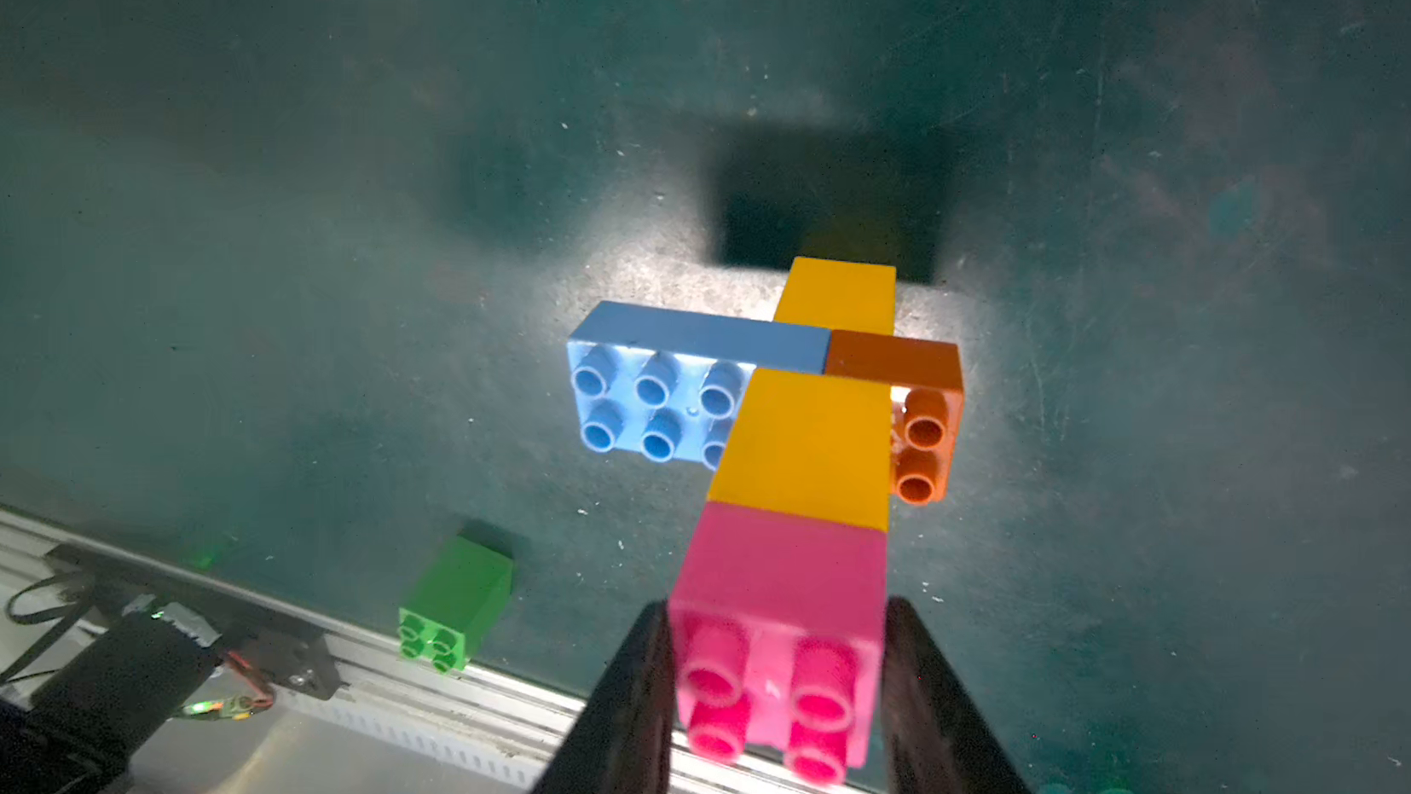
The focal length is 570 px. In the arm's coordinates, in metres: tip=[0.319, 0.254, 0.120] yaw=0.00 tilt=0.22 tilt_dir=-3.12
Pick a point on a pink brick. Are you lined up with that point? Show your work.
Pink brick: at (772, 658)
Spot straight below the gripper: (762, 640)
Gap right in the image ≈ 0.003 m
Gap up in the image ≈ 0.005 m, after correcting for the viewing angle (in raw pixels, the point is below the landing spot)
Image right, in the arm's axes = (cos(yaw), sin(yaw)) = (cos(0.00), sin(0.00)) = (1.000, 0.000)
Image up, in the arm's axes = (-sin(yaw), cos(yaw)) = (0.000, 1.000)
Move = gap right × image right + gap up × image up = 0.003 × (1.000, 0.000) + 0.005 × (0.000, 1.000) = (0.003, 0.005) m
New position = tip + move = (0.319, 0.254) + (0.003, 0.005) = (0.322, 0.259) m
Distance to move = √(0.003² + 0.005²) = 0.006 m
Lined up (within 0.02 m)? 0.006 < 0.02, so yes
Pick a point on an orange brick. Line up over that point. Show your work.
Orange brick: at (925, 420)
Spot straight below the gripper: (762, 640)
Gap right in the image ≈ 0.026 m
Gap up in the image ≈ 0.008 m
Image right, in the arm's axes = (cos(yaw), sin(yaw)) = (cos(0.00), sin(0.00)) = (1.000, 0.000)
Image up, in the arm's axes = (-sin(yaw), cos(yaw)) = (0.000, 1.000)
Move = gap right × image right + gap up × image up = 0.026 × (1.000, 0.000) + 0.008 × (0.000, 1.000) = (0.026, 0.008) m
New position = tip + move = (0.319, 0.254) + (0.026, 0.008) = (0.345, 0.262) m
Distance to move = √(0.026² + 0.008²) = 0.027 m
Lined up before the move (within 0.02 m)? 0.027 ≥ 0.02, so no
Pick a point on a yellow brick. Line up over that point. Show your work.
Yellow brick: at (802, 448)
Spot straight below the gripper: (762, 640)
Gap right in the image ≈ 0.001 m
Gap up in the image ≈ 0.015 m
Image right, in the arm's axes = (cos(yaw), sin(yaw)) = (cos(0.00), sin(0.00)) = (1.000, 0.000)
Image up, in the arm's axes = (-sin(yaw), cos(yaw)) = (0.000, 1.000)
Move = gap right × image right + gap up × image up = 0.001 × (1.000, 0.000) + 0.015 × (0.000, 1.000) = (0.001, 0.015) m
New position = tip + move = (0.319, 0.254) + (0.001, 0.015) = (0.320, 0.269) m
Distance to move = √(0.001² + 0.015²) = 0.015 m
Lined up before the move (within 0.02 m)? 0.015 < 0.02, so yes
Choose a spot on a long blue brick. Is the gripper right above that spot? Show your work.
Long blue brick: at (660, 392)
Spot straight below the gripper: (762, 640)
Gap right in the image ≈ -0.037 m
Gap up in the image ≈ 0.007 m
Image right, in the arm's axes = (cos(yaw), sin(yaw)) = (cos(0.00), sin(0.00)) = (1.000, 0.000)
Image up, in the arm's axes = (-sin(yaw), cos(yaw)) = (0.000, 1.000)
Move = gap right × image right + gap up × image up = -0.037 × (1.000, 0.000) + 0.007 × (0.000, 1.000) = (-0.037, 0.007) m
New position = tip + move = (0.319, 0.254) + (-0.037, 0.007) = (0.282, 0.261) m
Distance to move = √((-0.037)² + 0.007²) = 0.038 m
Lined up (within 0.02 m)? 0.038 ≥ 0.02, so no
